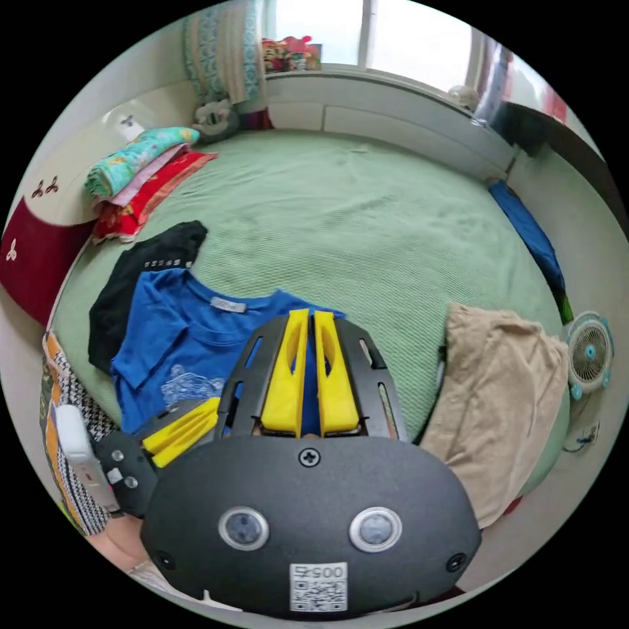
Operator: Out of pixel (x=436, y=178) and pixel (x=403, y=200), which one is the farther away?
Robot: Pixel (x=436, y=178)
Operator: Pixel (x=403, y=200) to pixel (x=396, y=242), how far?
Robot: 25.6 cm
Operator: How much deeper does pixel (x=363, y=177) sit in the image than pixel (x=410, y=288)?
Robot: 20.8 cm
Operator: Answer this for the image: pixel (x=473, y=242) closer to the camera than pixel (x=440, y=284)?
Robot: No
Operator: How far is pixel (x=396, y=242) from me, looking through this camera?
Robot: 40.4 cm
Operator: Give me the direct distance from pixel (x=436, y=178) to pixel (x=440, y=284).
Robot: 75.1 cm
